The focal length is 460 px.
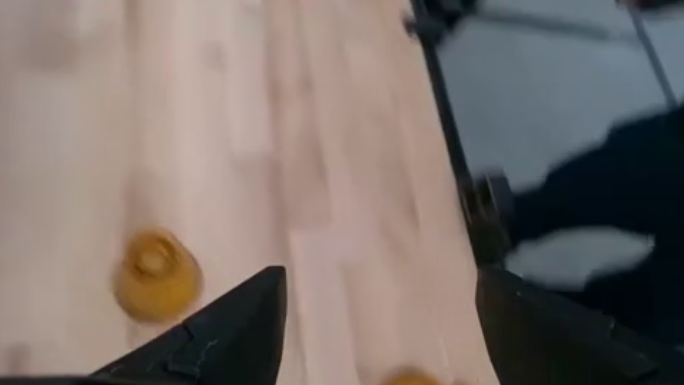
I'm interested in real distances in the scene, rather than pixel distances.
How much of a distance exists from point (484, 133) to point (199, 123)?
1.336 m

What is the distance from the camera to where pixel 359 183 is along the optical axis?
0.485 metres

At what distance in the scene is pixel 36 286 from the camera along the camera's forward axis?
0.357 metres

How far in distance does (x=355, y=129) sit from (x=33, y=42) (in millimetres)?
321

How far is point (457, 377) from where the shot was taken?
435mm

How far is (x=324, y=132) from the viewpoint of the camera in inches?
19.55

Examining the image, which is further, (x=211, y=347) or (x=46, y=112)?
(x=46, y=112)

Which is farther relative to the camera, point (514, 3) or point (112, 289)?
point (514, 3)

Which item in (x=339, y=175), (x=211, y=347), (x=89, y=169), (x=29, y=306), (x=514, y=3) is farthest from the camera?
(x=514, y=3)

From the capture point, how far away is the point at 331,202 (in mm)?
467

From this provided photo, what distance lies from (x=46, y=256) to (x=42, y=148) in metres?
0.098

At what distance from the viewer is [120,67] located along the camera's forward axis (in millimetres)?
453

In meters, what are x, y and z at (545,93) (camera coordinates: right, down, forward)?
(0.790, -0.382, 1.803)

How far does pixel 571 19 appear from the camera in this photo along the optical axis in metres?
2.031

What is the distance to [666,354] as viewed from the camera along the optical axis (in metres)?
0.063

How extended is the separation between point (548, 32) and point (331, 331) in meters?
1.952

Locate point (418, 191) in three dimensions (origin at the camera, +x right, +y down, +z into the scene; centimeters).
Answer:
(8.3, -0.1, 50.4)

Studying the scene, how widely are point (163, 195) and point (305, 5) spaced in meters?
0.292

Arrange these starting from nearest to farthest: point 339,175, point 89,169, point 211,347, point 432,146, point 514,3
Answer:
point 211,347 < point 89,169 < point 339,175 < point 432,146 < point 514,3

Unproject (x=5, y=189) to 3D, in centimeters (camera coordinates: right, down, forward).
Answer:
(-27.7, -0.2, 37.7)

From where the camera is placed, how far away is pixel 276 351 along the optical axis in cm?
9.7

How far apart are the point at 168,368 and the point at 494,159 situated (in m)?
1.629

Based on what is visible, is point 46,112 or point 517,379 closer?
point 517,379
